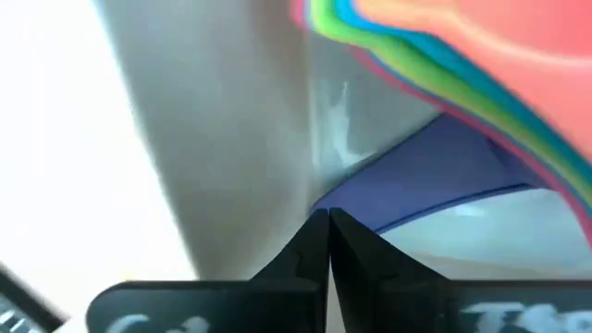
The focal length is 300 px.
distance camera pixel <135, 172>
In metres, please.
I'd estimate 0.186m.
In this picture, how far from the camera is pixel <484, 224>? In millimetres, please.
130mm or so.
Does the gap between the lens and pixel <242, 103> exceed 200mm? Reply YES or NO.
NO
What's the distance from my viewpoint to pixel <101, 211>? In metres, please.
The depth is 0.221m.
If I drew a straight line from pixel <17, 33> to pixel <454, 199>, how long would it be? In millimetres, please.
About 233mm, straight-line.
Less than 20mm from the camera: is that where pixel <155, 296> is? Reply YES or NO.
NO
